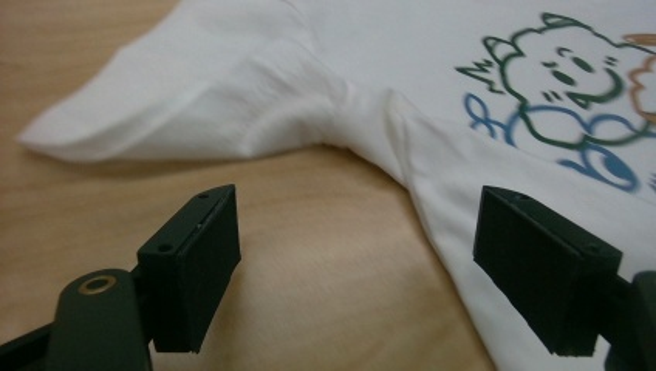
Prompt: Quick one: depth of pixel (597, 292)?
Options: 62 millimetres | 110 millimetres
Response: 62 millimetres

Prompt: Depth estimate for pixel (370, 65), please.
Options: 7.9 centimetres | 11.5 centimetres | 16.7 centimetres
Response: 16.7 centimetres

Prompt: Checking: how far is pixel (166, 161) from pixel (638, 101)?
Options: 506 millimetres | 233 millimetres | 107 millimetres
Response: 233 millimetres

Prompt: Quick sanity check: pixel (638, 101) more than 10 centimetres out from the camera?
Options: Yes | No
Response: Yes

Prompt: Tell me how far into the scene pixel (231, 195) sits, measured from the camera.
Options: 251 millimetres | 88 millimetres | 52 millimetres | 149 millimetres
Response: 88 millimetres

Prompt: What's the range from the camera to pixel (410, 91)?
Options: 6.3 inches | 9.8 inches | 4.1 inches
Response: 6.3 inches

